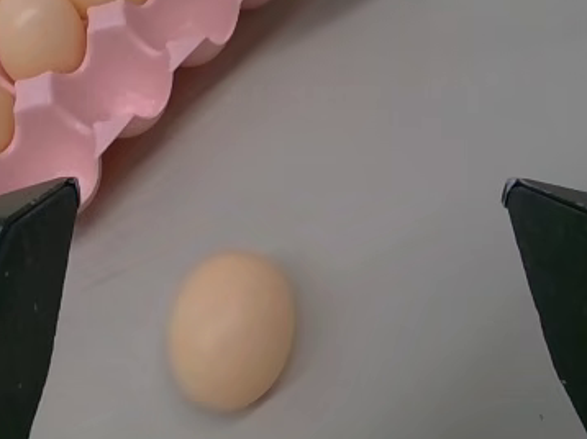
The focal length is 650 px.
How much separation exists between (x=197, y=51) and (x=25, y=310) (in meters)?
0.197

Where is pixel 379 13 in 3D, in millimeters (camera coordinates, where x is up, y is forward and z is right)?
(92, 287, 38)

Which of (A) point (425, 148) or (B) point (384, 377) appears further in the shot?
(A) point (425, 148)

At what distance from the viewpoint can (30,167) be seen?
0.246 meters

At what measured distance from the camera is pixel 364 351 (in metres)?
0.206

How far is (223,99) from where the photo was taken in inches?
10.79

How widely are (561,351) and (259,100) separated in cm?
19.5

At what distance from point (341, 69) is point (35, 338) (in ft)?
0.706

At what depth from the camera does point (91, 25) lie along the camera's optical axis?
0.259 metres

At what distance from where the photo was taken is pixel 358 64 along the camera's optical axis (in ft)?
0.895

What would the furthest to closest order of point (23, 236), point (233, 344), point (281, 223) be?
1. point (281, 223)
2. point (233, 344)
3. point (23, 236)

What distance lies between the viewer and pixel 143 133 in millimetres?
271

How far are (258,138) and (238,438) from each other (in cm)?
11.6

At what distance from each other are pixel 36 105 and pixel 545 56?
0.203 meters

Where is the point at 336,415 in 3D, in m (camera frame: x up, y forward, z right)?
(-0.057, 0.197, 0.012)

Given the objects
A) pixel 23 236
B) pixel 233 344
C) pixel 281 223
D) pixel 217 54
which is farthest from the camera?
pixel 217 54

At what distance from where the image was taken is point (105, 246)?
24.2 cm

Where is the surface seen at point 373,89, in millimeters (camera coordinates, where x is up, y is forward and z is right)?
(53, 264, 32)

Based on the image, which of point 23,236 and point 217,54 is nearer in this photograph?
point 23,236

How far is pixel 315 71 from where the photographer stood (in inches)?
10.82

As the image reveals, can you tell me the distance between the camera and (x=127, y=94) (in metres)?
0.262

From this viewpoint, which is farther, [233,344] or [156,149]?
[156,149]

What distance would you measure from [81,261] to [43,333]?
0.163m
